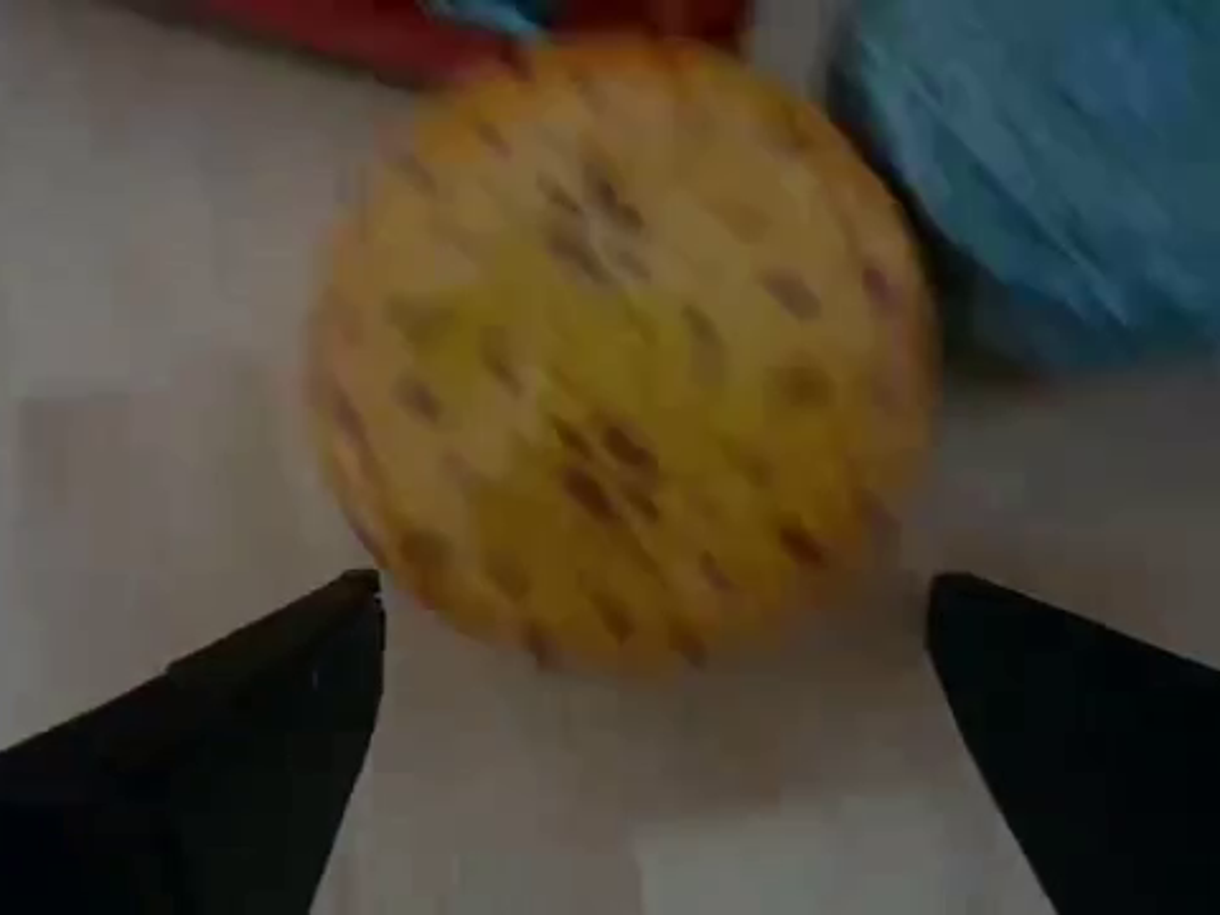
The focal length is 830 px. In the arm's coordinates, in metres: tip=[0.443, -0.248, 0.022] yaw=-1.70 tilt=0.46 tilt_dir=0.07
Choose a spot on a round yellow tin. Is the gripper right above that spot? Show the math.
Round yellow tin: at (623, 344)
Where the gripper would land: (659, 608)
Offset right in the picture: about -0.002 m
Offset up in the picture: about 0.026 m
Picture right, in the arm's axes = (cos(yaw), sin(yaw)) = (cos(-1.70), sin(-1.70)) = (-0.129, -0.992)
Picture up, in the arm's axes = (-sin(yaw), cos(yaw)) = (0.992, -0.129)
Move = offset right * picture right + offset up * picture up = -0.002 * (-0.129, -0.992) + 0.026 * (0.992, -0.129) = (0.026, -0.001) m
New position = tip + move = (0.443, -0.248) + (0.026, -0.001) = (0.469, -0.249) m
Length of the move = sqrt(0.026^2 + (-0.001)^2) = 0.026 m
Lined up (within 0.02 m)? 0.026 >= 0.02, so no
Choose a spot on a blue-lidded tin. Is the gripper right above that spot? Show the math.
Blue-lidded tin: at (1139, 153)
Where the gripper would land: (659, 608)
Offset right in the picture: about 0.042 m
Offset up in the picture: about 0.041 m
Picture right, in the arm's axes = (cos(yaw), sin(yaw)) = (cos(-1.70), sin(-1.70)) = (-0.129, -0.992)
Picture up, in the arm's axes = (-sin(yaw), cos(yaw)) = (0.992, -0.129)
Move = offset right * picture right + offset up * picture up = 0.042 * (-0.129, -0.992) + 0.041 * (0.992, -0.129) = (0.035, -0.047) m
New position = tip + move = (0.443, -0.248) + (0.035, -0.047) = (0.478, -0.295) m
Length of the move = sqrt(0.035^2 + (-0.047)^2) = 0.059 m
Lined up (within 0.02 m)? 0.059 >= 0.02, so no
